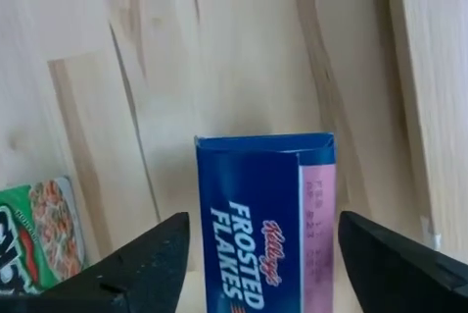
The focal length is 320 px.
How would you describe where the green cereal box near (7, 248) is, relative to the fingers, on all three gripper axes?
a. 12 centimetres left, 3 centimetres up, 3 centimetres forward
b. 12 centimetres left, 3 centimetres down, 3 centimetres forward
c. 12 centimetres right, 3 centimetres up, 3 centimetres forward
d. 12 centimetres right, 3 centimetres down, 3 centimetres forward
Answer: b. 12 centimetres left, 3 centimetres down, 3 centimetres forward
